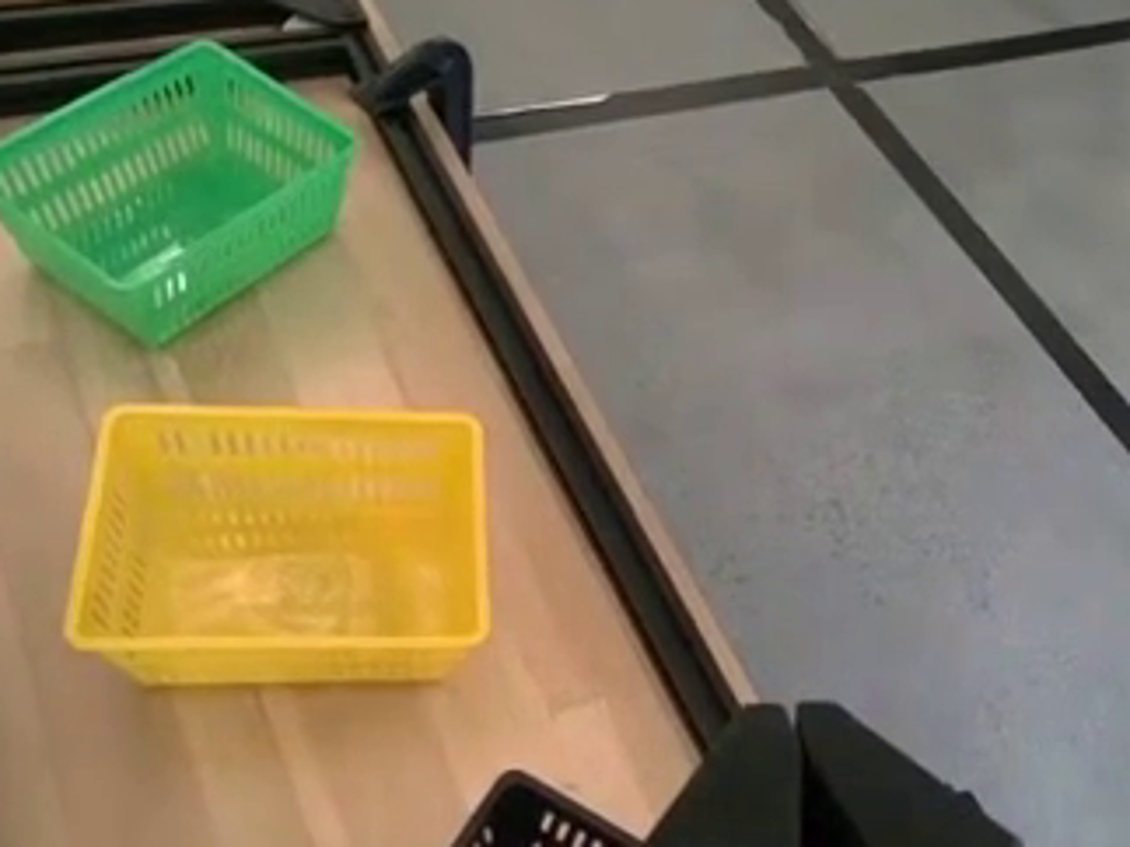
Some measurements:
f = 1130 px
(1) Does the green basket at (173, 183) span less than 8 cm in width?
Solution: No
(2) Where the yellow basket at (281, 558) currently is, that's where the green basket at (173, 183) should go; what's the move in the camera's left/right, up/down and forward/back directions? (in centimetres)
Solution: 9.7 cm to the right, 20.2 cm down and 10.2 cm back
